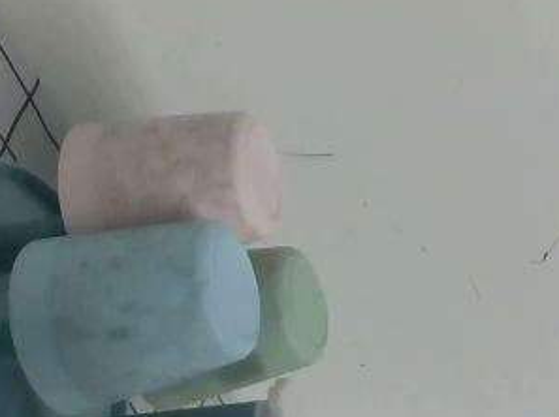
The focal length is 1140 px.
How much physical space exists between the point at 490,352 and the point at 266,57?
237 millimetres

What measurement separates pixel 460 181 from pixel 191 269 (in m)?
0.268

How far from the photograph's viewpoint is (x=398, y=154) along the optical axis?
64.2cm

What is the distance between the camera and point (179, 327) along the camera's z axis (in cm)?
41.4

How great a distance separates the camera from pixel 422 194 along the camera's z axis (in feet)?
2.150

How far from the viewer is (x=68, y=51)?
633 millimetres

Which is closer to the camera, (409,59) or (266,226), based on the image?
(266,226)

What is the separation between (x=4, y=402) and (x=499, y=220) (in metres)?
0.304

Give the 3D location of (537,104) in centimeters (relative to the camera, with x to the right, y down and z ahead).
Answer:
(13.3, -5.3, 61.5)

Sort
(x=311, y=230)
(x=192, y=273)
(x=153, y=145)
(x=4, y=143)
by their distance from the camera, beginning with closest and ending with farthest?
(x=192, y=273)
(x=153, y=145)
(x=4, y=143)
(x=311, y=230)

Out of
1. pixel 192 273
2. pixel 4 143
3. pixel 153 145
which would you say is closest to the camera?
pixel 192 273

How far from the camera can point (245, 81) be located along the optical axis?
629 millimetres

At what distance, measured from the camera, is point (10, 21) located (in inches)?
24.62

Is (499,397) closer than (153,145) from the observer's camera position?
No

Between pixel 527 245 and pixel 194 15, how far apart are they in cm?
22.9

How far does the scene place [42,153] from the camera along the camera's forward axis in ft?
2.005

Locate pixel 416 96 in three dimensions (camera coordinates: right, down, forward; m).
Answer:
(0.072, -0.059, 0.620)

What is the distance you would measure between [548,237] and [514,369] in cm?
10.2

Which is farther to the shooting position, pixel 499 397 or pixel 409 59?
pixel 499 397

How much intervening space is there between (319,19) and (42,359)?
260 mm

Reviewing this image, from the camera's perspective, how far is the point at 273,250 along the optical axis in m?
0.514

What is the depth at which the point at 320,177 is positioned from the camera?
2.158 ft

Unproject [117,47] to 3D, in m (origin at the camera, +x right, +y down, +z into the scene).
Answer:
(-0.088, -0.087, 0.627)
